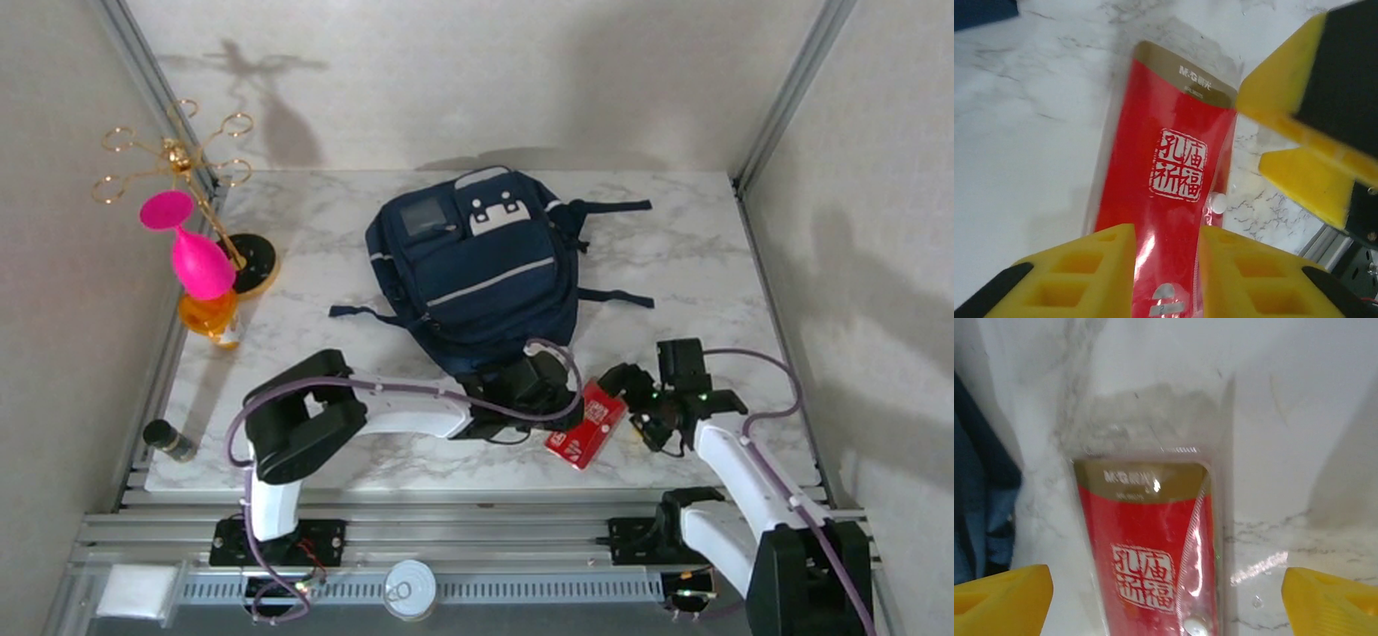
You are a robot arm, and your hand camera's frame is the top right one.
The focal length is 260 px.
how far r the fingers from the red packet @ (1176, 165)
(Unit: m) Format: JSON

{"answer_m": 0.054}

